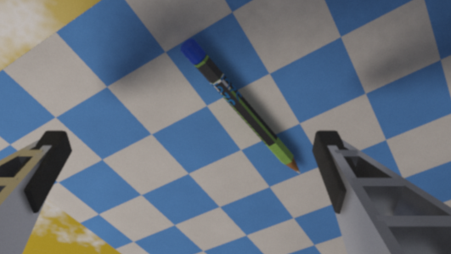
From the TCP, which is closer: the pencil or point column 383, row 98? The pencil
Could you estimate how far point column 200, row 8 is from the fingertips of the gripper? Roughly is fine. 0.05 m
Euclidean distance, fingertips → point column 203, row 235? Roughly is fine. 0.11 m
